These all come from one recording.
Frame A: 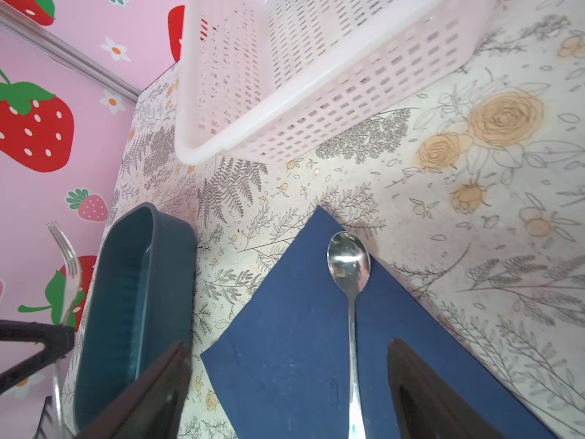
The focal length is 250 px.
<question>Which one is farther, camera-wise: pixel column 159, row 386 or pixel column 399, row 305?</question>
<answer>pixel column 399, row 305</answer>
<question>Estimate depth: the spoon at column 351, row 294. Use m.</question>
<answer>approximately 0.197 m</answer>
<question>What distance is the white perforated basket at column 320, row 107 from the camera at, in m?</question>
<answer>approximately 0.183 m</answer>
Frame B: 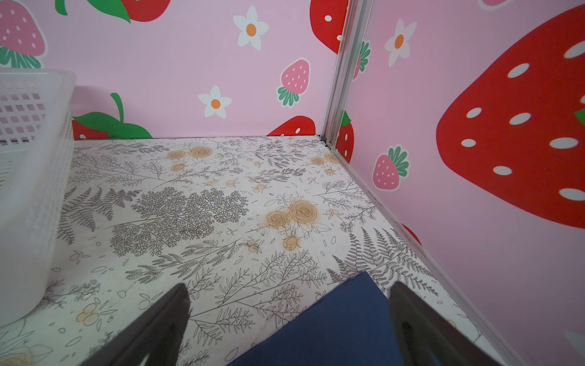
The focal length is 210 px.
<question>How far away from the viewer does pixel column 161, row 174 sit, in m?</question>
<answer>approximately 0.317 m</answer>
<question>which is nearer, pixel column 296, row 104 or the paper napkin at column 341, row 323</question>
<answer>the paper napkin at column 341, row 323</answer>
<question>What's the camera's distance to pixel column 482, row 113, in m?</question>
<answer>approximately 0.233 m</answer>
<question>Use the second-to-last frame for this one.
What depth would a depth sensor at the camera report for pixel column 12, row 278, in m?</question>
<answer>approximately 0.500 m</answer>
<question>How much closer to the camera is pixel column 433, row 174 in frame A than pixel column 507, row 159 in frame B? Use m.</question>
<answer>0.029 m</answer>
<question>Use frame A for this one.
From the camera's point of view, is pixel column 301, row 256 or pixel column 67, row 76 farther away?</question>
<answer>pixel column 67, row 76</answer>
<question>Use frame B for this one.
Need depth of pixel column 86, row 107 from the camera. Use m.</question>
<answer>approximately 0.369 m</answer>
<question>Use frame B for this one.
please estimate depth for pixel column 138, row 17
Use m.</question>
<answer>approximately 0.330 m</answer>
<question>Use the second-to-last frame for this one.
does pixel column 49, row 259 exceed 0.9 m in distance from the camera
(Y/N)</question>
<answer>N</answer>
